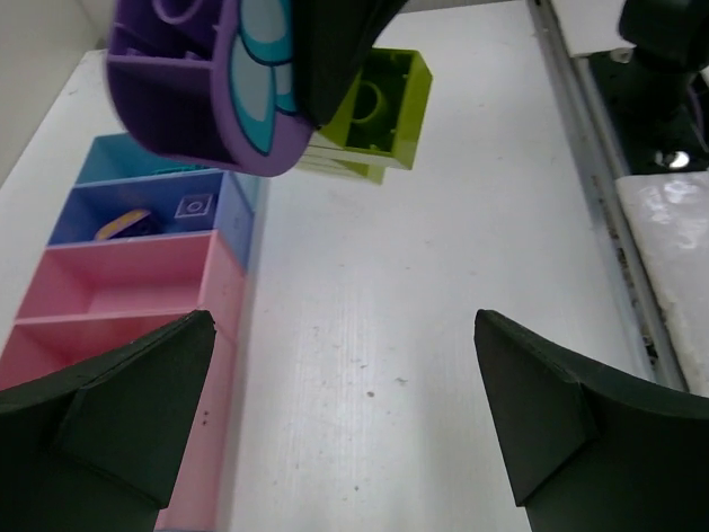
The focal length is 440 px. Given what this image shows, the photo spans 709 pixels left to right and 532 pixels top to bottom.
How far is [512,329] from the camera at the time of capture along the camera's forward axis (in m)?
0.120

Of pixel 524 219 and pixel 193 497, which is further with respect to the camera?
pixel 524 219

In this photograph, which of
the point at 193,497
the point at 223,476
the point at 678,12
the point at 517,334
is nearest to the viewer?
the point at 517,334

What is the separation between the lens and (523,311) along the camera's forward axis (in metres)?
0.376

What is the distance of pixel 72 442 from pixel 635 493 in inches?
3.70

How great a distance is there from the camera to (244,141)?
96mm

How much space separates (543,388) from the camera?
94mm

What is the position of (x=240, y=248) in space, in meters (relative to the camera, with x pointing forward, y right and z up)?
(0.429, -0.110, 0.017)

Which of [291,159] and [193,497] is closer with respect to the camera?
[291,159]

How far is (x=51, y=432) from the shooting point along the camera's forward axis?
0.074 m

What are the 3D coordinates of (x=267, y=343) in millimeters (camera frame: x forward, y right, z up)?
(394, -77, -69)

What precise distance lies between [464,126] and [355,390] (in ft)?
1.076

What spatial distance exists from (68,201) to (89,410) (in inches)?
16.46

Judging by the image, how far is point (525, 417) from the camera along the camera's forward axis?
104 mm

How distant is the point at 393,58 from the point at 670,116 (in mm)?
460

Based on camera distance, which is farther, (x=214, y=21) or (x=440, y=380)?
(x=440, y=380)

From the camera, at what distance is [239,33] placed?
8.8 cm

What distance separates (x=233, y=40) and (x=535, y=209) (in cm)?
40.1

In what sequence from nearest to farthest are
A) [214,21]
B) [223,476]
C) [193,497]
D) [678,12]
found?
[214,21]
[193,497]
[223,476]
[678,12]

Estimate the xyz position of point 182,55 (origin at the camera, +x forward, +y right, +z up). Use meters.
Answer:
(0.102, -0.040, 0.049)

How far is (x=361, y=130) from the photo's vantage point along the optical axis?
0.142m

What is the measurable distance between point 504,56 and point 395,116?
0.517 m

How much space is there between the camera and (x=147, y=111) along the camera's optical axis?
0.332 ft
